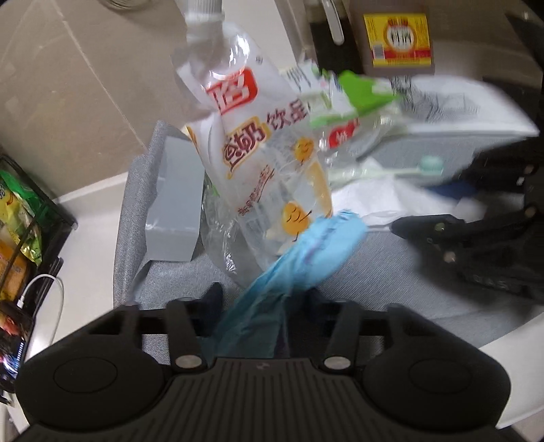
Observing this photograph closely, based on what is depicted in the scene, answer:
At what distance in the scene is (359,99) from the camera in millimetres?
202

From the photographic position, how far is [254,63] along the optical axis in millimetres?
114

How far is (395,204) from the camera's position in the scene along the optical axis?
0.625 feet

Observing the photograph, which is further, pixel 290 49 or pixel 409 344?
pixel 290 49

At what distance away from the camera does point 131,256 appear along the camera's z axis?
22.1cm

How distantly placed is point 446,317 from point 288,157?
5.58 inches

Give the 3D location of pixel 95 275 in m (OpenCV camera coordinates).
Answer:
(-0.233, 0.065, 0.288)

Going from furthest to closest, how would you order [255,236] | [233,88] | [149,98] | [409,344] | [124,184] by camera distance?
[124,184] > [149,98] > [255,236] > [233,88] > [409,344]

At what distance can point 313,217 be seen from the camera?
17.8 cm

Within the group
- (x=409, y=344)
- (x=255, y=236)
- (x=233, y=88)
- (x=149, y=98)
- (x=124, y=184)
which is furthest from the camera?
(x=124, y=184)

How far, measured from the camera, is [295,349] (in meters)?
0.141

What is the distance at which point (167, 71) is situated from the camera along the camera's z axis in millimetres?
279

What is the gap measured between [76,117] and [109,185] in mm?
114

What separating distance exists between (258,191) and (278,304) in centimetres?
6.5

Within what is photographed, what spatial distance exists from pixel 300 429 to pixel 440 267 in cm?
15.5

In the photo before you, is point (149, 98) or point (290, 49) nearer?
point (149, 98)

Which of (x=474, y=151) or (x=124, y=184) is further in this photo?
(x=124, y=184)

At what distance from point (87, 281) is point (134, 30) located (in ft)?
1.121

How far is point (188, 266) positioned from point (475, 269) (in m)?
0.215

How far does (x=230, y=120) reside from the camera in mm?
121

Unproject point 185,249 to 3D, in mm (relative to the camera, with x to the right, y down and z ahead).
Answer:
(-66, 18, 202)

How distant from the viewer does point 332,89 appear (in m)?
0.197

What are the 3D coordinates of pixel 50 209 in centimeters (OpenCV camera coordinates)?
(-40.6, -3.5, 35.0)
